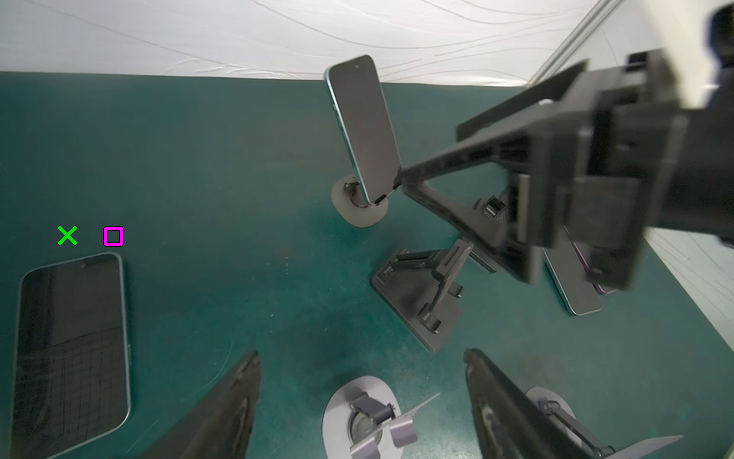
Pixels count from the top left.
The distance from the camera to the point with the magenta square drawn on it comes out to 27.3 cm.
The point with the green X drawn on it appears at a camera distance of 26.3 cm.
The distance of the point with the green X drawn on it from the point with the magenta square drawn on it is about 3.8 cm.
